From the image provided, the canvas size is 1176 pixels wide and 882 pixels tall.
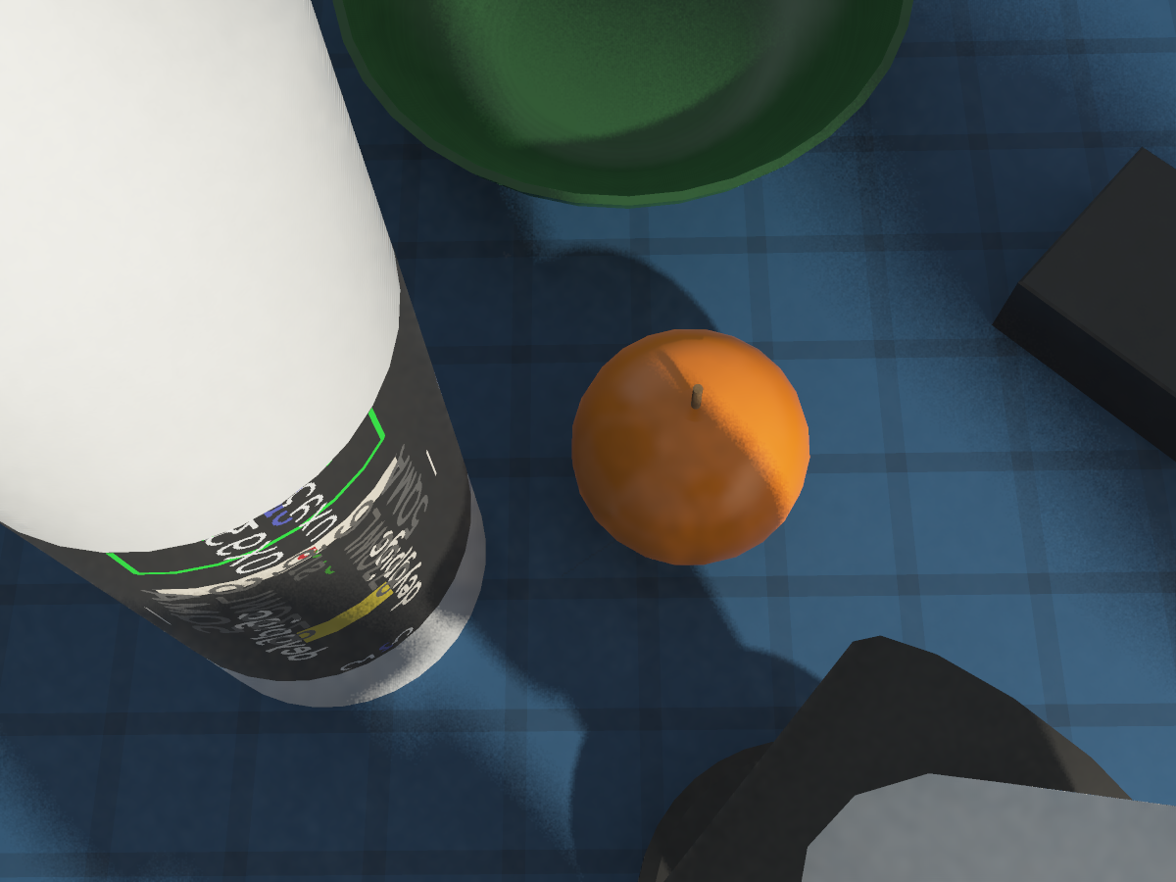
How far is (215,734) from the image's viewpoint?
13.83 inches

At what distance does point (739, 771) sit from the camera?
31.0 centimetres

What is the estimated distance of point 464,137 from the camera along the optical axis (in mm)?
395

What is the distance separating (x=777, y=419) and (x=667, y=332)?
0.040 m

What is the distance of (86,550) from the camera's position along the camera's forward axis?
0.686 ft

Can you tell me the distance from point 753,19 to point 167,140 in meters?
0.329

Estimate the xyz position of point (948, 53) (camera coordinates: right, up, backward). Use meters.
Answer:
(0.123, 0.132, -0.429)

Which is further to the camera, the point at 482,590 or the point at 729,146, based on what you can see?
the point at 729,146

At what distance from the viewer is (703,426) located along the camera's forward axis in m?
0.317

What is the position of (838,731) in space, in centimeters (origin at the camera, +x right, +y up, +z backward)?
(4.2, -4.8, -20.9)

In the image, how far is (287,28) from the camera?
5.91 inches

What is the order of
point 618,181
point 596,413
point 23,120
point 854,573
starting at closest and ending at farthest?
point 23,120 < point 596,413 < point 854,573 < point 618,181

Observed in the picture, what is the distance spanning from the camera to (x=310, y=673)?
1.016 feet

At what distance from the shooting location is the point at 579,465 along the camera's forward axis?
33.7cm

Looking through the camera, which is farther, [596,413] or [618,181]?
[618,181]

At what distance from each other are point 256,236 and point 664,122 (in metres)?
0.281

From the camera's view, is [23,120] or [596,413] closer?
[23,120]

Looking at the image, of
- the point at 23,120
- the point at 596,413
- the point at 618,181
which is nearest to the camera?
the point at 23,120

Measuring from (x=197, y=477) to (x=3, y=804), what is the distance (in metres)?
0.210

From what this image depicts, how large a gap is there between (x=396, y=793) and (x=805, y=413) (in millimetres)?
162

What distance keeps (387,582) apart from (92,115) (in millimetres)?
161

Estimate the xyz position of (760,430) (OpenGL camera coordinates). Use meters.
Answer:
(0.044, 0.003, -0.320)

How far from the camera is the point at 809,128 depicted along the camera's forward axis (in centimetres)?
38.1
